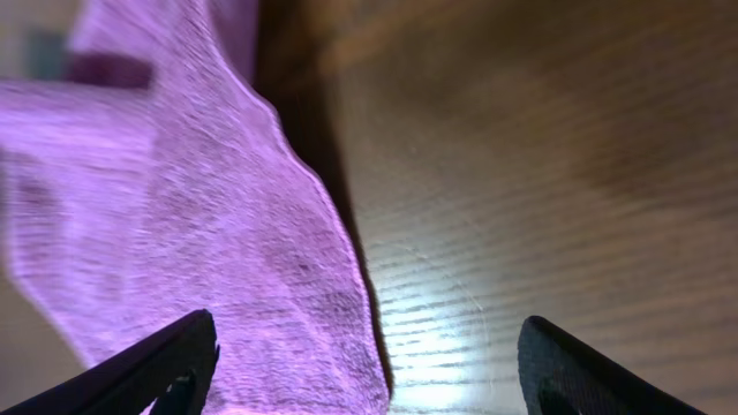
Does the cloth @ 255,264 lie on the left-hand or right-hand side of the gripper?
left
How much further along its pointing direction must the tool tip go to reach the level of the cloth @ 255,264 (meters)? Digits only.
0.092
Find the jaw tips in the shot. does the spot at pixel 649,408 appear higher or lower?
lower
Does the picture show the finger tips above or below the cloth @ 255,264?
below
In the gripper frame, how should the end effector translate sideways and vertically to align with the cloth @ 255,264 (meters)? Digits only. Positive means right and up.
-0.058, -0.038
